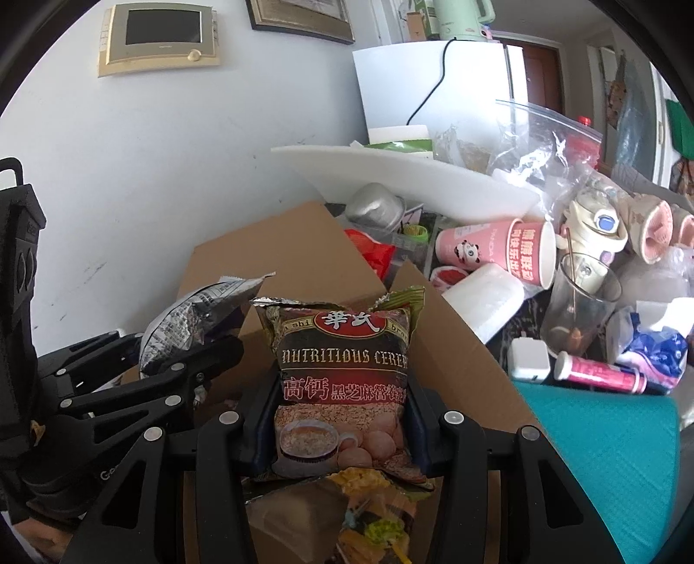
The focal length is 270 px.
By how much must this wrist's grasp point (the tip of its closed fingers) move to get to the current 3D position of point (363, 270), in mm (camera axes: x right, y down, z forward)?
(21, -62, 134)

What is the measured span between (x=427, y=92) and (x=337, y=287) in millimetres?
695

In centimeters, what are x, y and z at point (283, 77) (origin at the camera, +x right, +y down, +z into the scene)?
(-14.1, -53.1, 47.6)

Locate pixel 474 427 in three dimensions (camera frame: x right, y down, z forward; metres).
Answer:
(0.042, 0.041, 0.069)

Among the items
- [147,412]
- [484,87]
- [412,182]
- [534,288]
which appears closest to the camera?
[147,412]

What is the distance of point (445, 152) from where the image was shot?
411mm

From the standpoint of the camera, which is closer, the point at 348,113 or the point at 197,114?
the point at 197,114

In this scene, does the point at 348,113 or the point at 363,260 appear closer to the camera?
the point at 363,260

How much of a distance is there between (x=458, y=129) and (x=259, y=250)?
66.9cm

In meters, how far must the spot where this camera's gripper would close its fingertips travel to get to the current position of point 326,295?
0.123

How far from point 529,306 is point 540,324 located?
0.033m

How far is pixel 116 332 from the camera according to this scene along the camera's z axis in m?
0.134

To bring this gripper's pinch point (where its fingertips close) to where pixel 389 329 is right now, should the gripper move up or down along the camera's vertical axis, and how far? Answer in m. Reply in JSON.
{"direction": "up", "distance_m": 0.024}

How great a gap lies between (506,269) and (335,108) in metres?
0.719

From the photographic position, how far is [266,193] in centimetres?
54.3

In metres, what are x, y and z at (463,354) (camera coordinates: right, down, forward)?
(0.077, 0.037, 0.154)

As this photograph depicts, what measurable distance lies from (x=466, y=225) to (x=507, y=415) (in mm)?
329

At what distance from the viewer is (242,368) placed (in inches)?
9.74

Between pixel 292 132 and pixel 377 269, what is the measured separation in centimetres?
48.6

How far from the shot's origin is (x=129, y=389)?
0.263 feet

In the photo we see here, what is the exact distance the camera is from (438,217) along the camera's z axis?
40.7 cm

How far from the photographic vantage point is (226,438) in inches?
2.58

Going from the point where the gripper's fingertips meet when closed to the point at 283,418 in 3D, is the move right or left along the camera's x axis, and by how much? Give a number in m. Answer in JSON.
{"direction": "left", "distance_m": 0.021}

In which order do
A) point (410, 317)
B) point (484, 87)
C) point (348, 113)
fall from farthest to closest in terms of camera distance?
point (348, 113) > point (484, 87) > point (410, 317)

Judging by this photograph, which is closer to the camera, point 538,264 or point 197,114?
point 538,264

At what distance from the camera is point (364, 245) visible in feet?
1.076

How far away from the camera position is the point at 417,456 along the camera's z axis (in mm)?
72
